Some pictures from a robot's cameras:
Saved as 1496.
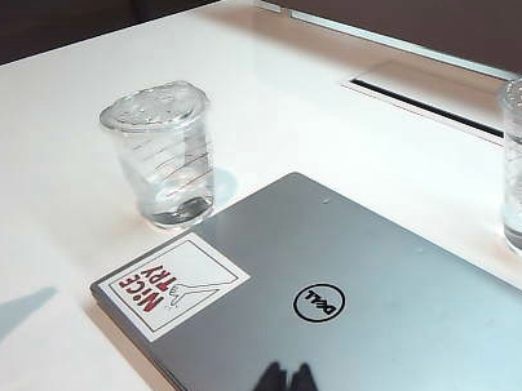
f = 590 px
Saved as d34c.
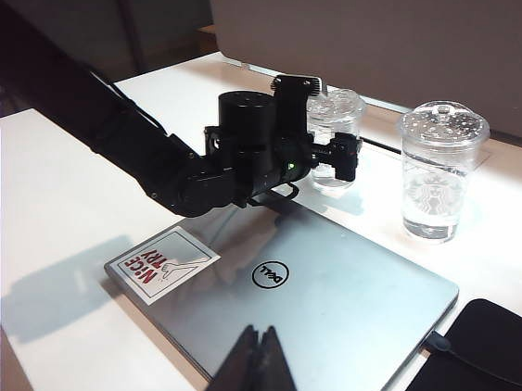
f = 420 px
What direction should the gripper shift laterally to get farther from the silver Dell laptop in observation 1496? left
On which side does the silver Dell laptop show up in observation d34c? right
